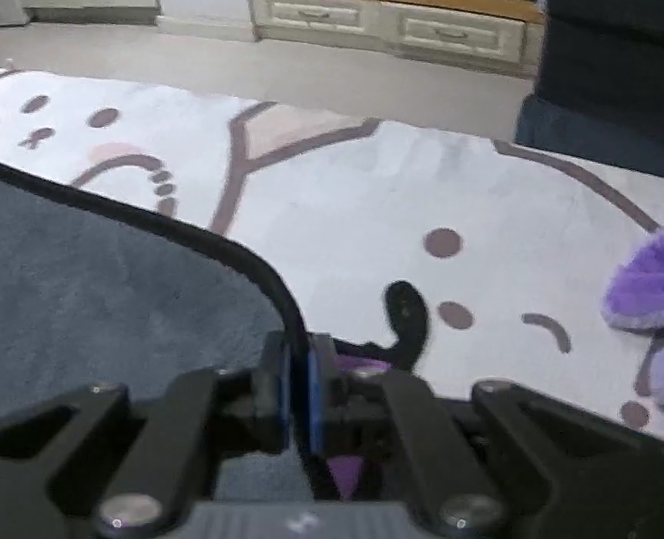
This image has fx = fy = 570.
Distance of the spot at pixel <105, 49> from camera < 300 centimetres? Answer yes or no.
yes
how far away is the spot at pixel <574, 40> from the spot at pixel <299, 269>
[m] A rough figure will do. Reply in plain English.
The estimated distance from the spot at pixel <574, 40> to the spot at pixel <299, 269> is 0.79 metres.
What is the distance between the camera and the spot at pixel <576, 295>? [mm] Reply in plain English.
In this image, the depth of the spot at pixel <576, 295> is roughly 267 millimetres.
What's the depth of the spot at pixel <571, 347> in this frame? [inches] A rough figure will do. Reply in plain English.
From the viewpoint of this photo, the spot at pixel <571, 347> is 10 inches away.
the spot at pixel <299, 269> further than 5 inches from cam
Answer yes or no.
yes
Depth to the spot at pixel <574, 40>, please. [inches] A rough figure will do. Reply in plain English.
The camera sees the spot at pixel <574, 40> at a depth of 33 inches.
